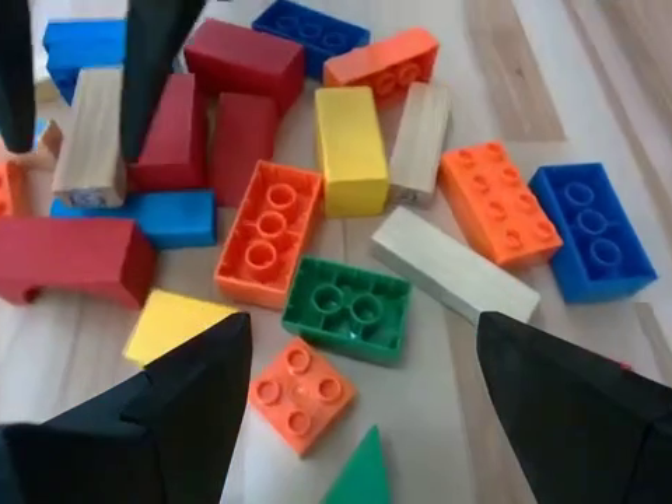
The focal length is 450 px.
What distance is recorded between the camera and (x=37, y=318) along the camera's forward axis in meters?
0.20

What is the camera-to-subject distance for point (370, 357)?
0.19 meters

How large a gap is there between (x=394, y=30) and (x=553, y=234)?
0.599 feet

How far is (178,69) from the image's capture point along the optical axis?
0.862 feet

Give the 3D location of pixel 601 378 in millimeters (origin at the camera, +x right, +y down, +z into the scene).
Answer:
(41, 20, 71)

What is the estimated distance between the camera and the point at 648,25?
1.051 feet

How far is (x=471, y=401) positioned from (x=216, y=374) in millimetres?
140

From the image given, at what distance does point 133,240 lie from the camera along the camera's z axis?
0.19 m

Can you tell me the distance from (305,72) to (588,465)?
0.826 feet

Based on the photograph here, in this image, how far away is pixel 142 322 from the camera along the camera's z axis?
0.18m

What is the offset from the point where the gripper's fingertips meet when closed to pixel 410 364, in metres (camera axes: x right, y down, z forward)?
(0.025, 0.028, 0.085)

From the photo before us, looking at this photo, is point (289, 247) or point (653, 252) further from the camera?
point (653, 252)

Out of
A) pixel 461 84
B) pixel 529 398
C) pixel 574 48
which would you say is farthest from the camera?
pixel 574 48

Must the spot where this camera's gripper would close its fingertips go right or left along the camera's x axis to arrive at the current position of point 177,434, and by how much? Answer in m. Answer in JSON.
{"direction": "left", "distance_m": 0.030}

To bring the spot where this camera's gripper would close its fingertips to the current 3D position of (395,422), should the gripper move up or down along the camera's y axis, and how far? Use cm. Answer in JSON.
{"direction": "down", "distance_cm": 4.9}

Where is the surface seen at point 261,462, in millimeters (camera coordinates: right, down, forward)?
(-29, 81, 173)

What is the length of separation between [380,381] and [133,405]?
5.55 inches

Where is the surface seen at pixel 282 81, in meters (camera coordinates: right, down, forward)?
(-0.029, -0.091, 0.242)

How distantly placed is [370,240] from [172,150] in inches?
4.03

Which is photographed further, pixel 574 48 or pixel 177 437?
pixel 574 48

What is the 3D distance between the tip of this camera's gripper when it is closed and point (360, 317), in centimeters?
8.0

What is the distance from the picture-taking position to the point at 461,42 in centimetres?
30.2

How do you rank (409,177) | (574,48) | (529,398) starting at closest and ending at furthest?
(529,398) < (409,177) < (574,48)

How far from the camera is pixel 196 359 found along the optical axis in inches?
3.06

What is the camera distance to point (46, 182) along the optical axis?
23.0 centimetres

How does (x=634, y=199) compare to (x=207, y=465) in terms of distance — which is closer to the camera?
(x=207, y=465)

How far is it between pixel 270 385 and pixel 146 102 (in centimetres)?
11.1
